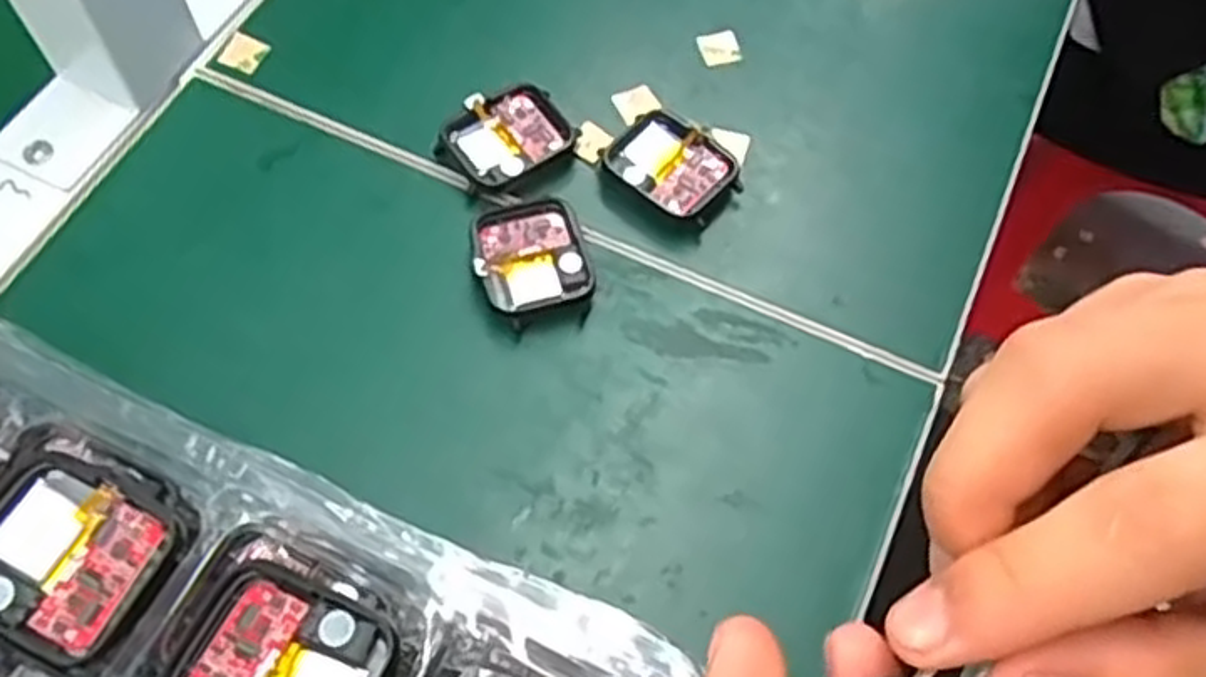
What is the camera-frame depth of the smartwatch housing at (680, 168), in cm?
37.2
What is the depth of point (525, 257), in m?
0.346
